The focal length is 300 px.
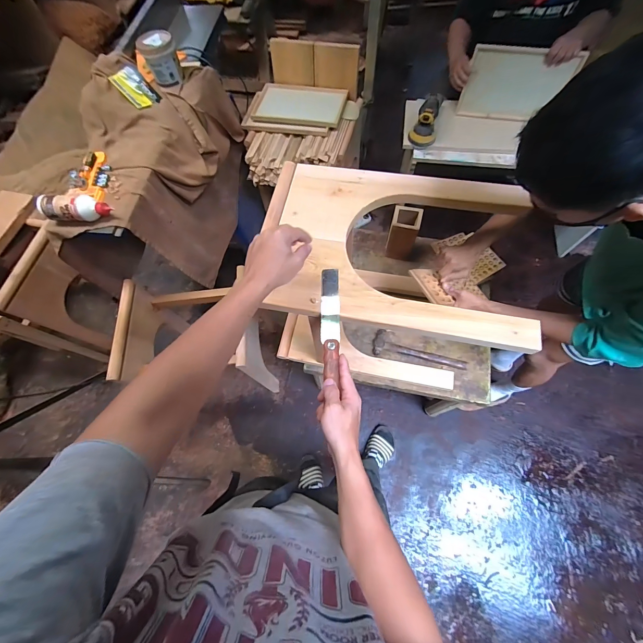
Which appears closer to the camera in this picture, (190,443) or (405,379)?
(405,379)

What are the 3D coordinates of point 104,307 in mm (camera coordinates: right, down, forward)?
(-1395, -89, 1911)

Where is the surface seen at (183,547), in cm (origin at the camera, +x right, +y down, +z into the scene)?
(-14.9, 24.6, 32.1)

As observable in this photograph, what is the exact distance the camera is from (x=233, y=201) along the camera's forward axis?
1498 mm

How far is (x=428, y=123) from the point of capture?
1.30 metres

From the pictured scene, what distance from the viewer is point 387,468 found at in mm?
1362

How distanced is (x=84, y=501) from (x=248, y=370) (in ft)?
2.66

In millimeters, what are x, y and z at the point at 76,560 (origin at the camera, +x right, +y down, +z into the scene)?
(-161, 158, 195)

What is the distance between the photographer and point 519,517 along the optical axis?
4.161 feet

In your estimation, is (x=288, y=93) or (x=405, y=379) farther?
(x=288, y=93)

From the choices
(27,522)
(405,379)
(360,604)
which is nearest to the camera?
(27,522)

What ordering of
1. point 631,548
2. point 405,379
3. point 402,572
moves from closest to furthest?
point 402,572 < point 405,379 < point 631,548

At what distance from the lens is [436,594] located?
1189 mm

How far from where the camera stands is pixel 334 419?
448mm

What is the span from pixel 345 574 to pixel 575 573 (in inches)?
58.68

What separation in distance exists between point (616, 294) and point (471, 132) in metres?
1.10

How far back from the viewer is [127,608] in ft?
0.69

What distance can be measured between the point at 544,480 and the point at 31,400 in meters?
2.62

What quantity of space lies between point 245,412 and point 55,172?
6.452 ft

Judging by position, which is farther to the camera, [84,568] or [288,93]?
[288,93]

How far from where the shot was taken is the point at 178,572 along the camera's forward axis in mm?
291

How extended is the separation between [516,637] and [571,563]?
0.36 meters

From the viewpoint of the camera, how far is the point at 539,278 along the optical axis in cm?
179.5
